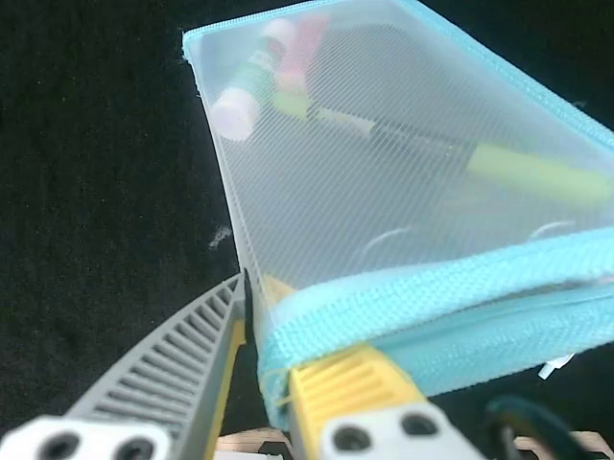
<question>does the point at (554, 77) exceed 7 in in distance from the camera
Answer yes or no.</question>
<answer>Yes</answer>
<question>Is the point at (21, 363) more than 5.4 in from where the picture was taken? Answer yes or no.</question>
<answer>Yes</answer>
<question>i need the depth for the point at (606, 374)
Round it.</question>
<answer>From where the picture was taken, the point at (606, 374) is about 12 in away.</answer>
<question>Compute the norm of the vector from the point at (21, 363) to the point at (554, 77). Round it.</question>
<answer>The straight-line distance between the point at (21, 363) and the point at (554, 77) is 15 in.</answer>
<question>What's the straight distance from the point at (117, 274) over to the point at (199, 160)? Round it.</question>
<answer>The segment joining the point at (117, 274) and the point at (199, 160) has a length of 3 in.</answer>
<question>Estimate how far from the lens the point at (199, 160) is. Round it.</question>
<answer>From the lens, the point at (199, 160) is about 10 in away.</answer>
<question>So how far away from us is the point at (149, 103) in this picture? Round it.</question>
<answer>The distance from the camera to the point at (149, 103) comes out to 10 in.</answer>
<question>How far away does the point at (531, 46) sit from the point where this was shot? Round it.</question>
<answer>From the lens, the point at (531, 46) is about 10 in away.</answer>
